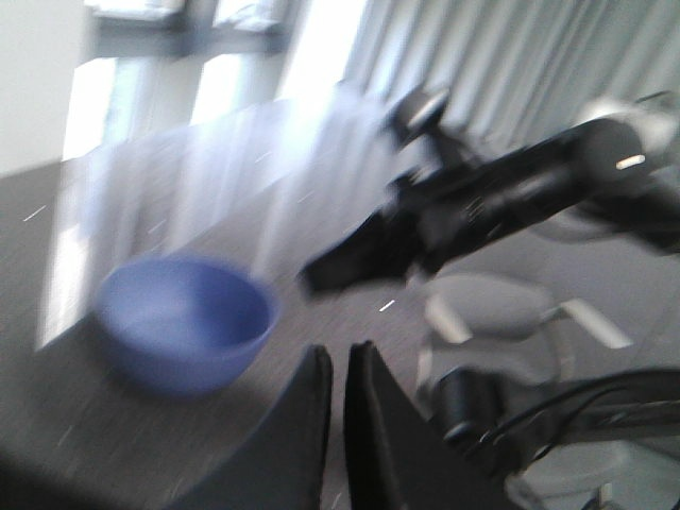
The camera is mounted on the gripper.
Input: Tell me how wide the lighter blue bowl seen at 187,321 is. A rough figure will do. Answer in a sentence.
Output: It's about 0.14 metres across.
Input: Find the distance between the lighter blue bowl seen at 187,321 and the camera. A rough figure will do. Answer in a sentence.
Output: Its depth is about 0.50 metres.
